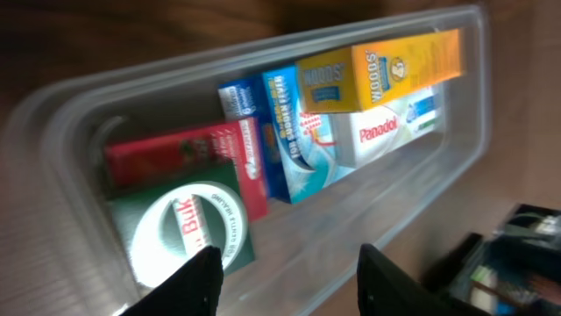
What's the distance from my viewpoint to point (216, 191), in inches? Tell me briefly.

The range from the camera to point (216, 191) is 6 inches.

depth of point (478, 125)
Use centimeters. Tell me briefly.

In this image, the depth of point (478, 125) is roughly 51 centimeters.

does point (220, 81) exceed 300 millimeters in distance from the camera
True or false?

False.

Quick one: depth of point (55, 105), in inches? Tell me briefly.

Point (55, 105) sits 6 inches from the camera.

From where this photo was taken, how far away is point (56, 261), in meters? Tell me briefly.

The camera is separated from point (56, 261) by 0.16 meters.

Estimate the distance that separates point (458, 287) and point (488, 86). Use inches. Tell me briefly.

As the crow flies, point (458, 287) to point (488, 86) is 14 inches.

